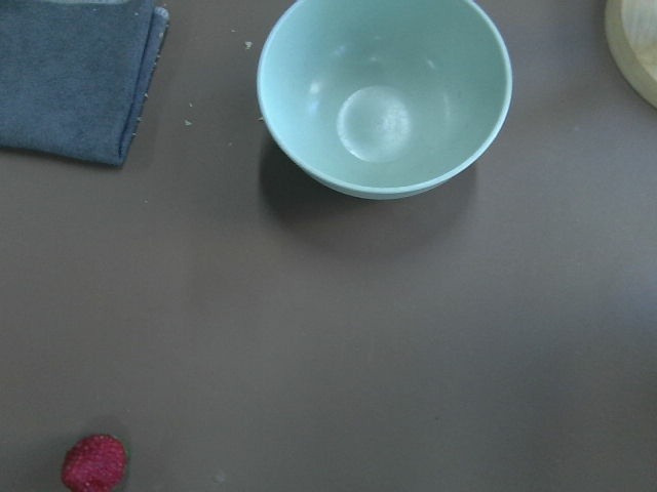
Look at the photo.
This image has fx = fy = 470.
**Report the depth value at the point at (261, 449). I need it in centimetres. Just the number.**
26.4

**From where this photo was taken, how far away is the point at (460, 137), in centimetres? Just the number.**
27.1

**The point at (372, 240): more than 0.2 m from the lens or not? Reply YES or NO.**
YES

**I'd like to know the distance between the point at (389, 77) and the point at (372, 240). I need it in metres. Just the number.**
0.105

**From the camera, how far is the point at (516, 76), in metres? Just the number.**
0.310

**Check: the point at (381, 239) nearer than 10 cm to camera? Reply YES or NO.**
NO

